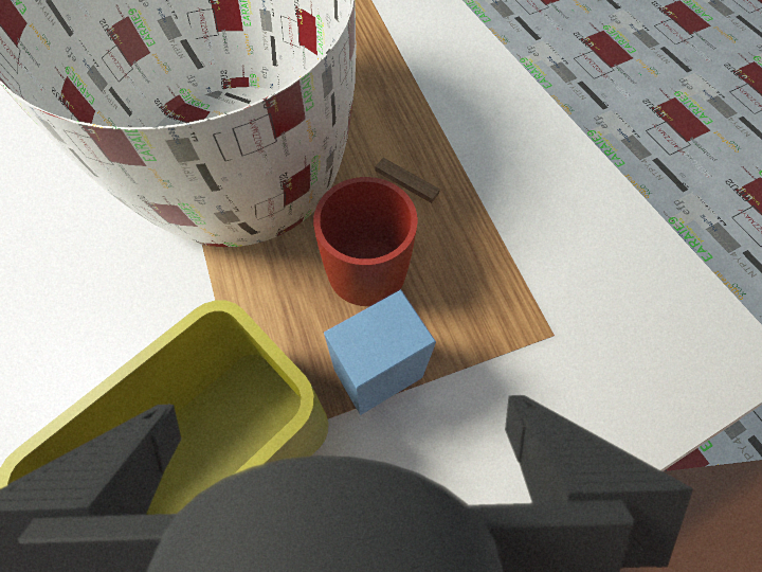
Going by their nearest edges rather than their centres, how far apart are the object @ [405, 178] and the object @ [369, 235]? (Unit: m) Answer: 0.06 meters
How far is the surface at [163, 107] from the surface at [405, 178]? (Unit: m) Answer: 0.27 meters
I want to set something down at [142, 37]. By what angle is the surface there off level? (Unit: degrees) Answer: 81 degrees
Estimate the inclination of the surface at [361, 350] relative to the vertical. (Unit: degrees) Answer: 90 degrees
